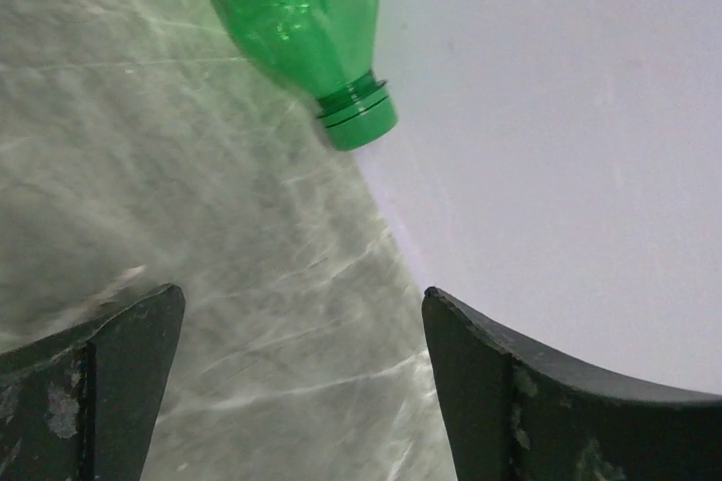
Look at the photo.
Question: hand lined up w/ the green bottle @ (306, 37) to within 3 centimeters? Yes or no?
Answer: No

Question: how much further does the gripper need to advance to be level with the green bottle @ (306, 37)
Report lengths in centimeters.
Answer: 8 centimeters

